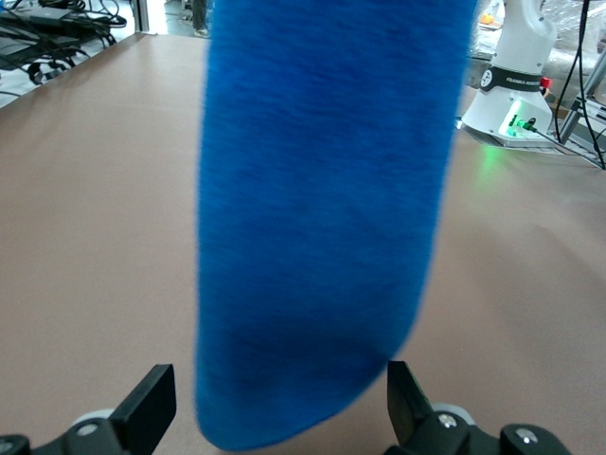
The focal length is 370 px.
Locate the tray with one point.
I'd need a view that shows the tray, and this one doesn't.
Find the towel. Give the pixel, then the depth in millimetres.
(322, 218), 122 mm
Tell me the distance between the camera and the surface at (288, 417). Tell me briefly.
Roughly 152 mm.
